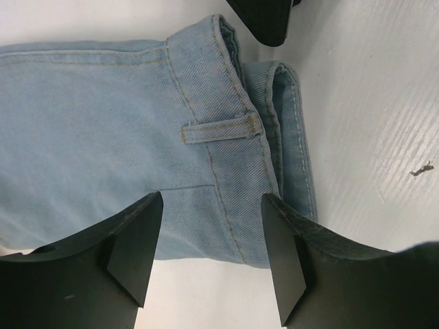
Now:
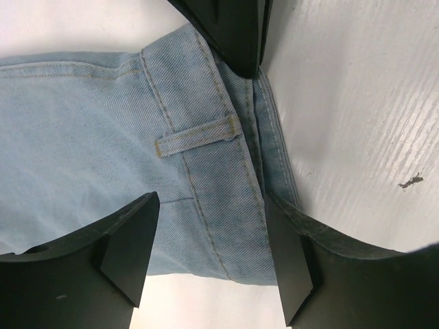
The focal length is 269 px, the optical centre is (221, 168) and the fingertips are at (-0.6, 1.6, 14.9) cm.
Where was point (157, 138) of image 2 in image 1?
[183, 125]
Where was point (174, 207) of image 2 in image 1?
[196, 192]
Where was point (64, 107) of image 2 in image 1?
[90, 92]
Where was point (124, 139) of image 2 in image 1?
[147, 125]
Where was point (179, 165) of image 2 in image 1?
[203, 153]
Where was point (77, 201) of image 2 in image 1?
[94, 185]
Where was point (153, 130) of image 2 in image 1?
[179, 118]
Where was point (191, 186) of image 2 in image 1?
[212, 174]
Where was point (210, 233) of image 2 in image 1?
[228, 220]
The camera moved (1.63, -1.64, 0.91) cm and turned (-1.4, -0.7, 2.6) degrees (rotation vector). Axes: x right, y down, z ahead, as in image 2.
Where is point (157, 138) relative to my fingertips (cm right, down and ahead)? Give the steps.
Same point in image 1: (183, 125)
Lens distortion: small
Without the rotation = (183, 125) rotated by (1.4, 0.7, -2.6) degrees = (184, 120)
Shift in x = 184 − 157 = 27 px
Pixels from centre = 184 − 221 = -37 px
Depth = (focal length × move right − pixels from centre × move ahead) / shift = (269 × 1.63 − (-37) × 0.91) / 27 = (438.47 − (-33.67)) / 27 = 472.14 / 27 = 17.5 cm
Right of the camera = (x − centre x) × depth / focal length = (157 − 221) × 17.5 / 269 = -4.2 cm
Down from the camera = (y − centre y) × depth / focal length = (138 − 168) × 17.5 / 269 = -2.0 cm
Offset = (right, down, depth) − fingertips = (-4.2, -2.0, 17.5) − (-0.6, 1.6, 14.9) = (-3.6, -3.6, 2.6) cm
Between the fingers? no
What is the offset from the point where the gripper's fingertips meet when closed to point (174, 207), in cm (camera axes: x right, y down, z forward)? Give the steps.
Same point in image 1: (196, 192)
Lens distortion: small
Without the rotation = (196, 192) rotated by (1.4, 0.7, -2.6) degrees = (200, 186)
Shift in x = 200 − 174 = 26 px
Pixels from centre = 200 − 221 = -21 px
Depth = (focal length × move right − pixels from centre × move ahead) / shift = (269 × 1.63 − (-21) × 0.91) / 26 = (438.47 − (-19.11)) / 26 = 457.58 / 26 = 17.6 cm
Right of the camera = (x − centre x) × depth / focal length = (174 − 221) × 17.6 / 269 = -3.1 cm
Down from the camera = (y − centre y) × depth / focal length = (207 − 168) × 17.6 / 269 = 2.6 cm
Offset = (right, down, depth) − fingertips = (-3.1, 2.6, 17.6) − (-0.6, 1.6, 14.9) = (-2.5, 1.0, 2.7) cm
Between the fingers? no
